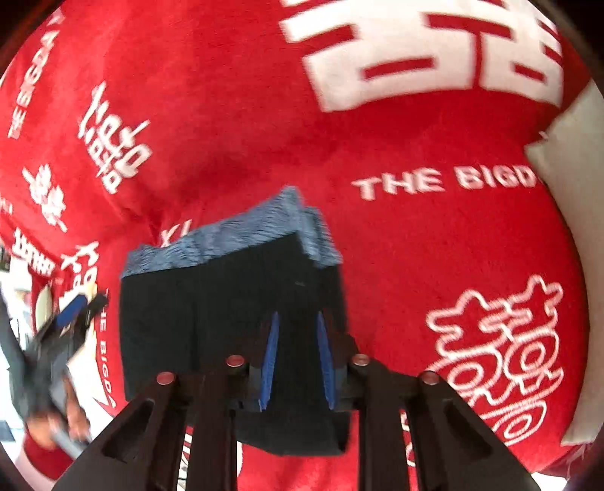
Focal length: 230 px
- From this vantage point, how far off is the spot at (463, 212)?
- 7.0 in.
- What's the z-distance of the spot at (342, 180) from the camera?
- 9.3 in.
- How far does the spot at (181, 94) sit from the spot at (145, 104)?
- 1.9 in.
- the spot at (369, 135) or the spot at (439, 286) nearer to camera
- The spot at (439, 286).
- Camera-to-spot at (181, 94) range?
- 6.3 in.
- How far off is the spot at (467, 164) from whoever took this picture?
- 7.2 in.
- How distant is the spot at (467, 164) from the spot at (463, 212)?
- 2.3 in.
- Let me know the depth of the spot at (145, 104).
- 6.4 in.
